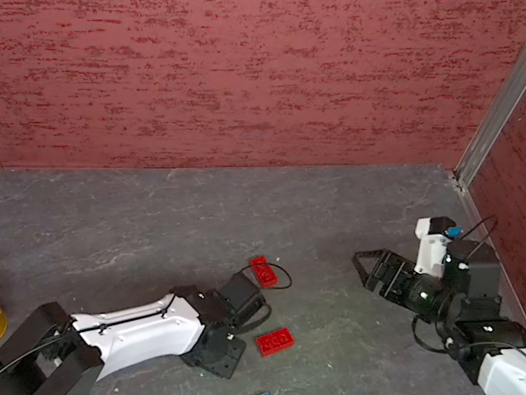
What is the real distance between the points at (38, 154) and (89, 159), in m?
0.124
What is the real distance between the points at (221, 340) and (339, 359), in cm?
34.7
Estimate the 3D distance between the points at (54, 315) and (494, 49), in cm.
99.5
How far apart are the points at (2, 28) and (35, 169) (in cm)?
36.4
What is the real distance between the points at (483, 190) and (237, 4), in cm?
74.5
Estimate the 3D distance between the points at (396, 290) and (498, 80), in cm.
61.8
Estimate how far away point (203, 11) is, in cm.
94.5
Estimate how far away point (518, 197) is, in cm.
107.9
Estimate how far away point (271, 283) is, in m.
1.021
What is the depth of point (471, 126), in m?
1.172
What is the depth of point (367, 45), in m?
0.998
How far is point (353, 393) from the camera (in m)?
0.897
